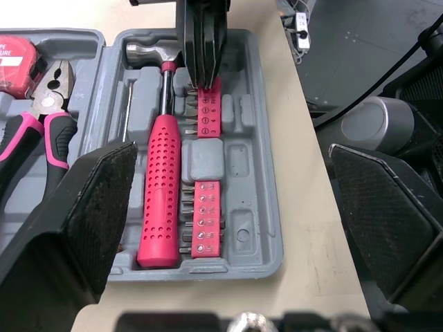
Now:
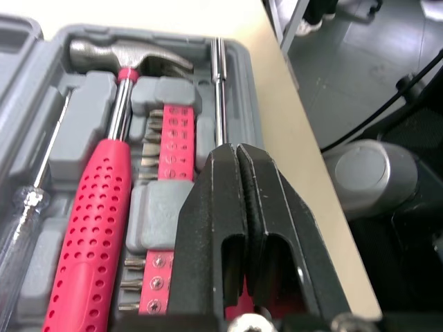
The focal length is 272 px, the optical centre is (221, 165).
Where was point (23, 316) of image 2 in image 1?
[130, 219]
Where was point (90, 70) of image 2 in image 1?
[142, 65]
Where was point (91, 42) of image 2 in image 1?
[140, 43]
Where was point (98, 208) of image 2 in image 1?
[164, 158]
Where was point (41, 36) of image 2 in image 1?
[105, 43]
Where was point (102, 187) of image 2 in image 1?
[164, 145]
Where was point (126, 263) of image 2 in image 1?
[183, 189]
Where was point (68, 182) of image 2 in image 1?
[140, 144]
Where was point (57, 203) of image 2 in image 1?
[137, 157]
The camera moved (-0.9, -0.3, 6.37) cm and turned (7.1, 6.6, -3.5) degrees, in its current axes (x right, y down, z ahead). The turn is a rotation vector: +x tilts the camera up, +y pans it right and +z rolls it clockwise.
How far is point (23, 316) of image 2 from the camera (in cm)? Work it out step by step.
Same point in image 1: (130, 219)
Lens distortion: small
Without the rotation = (130, 219) rotated by (-7.1, -6.6, 3.5) degrees = (85, 251)
Disparity in y = 251 − 316 = -65 px
Pixels from centre = 251 − 165 = 86 px
Depth = (focal length × move down − pixels from centre × move ahead) ÷ disparity = (272 × (-0.3) − 86 × 6.37) ÷ (-65) = (-81.6 − 547.82) ÷ (-65) = -629.42 ÷ (-65) = 9.7 cm
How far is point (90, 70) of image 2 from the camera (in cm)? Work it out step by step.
Same point in image 1: (142, 65)
Lens distortion: small
Without the rotation = (142, 65) rotated by (-7.1, -6.6, 3.5) degrees = (116, 93)
Disparity in x = 116 − 90 = 26 px
Pixels from centre = 116 − 221 = -105 px
Depth = (focal length × move right − pixels from centre × move ahead) ÷ disparity = (272 × (-0.9) − (-105) × 6.37) ÷ 26 = (-244.8 − (-668.85)) ÷ 26 = 424.05 ÷ 26 = 16.3 cm
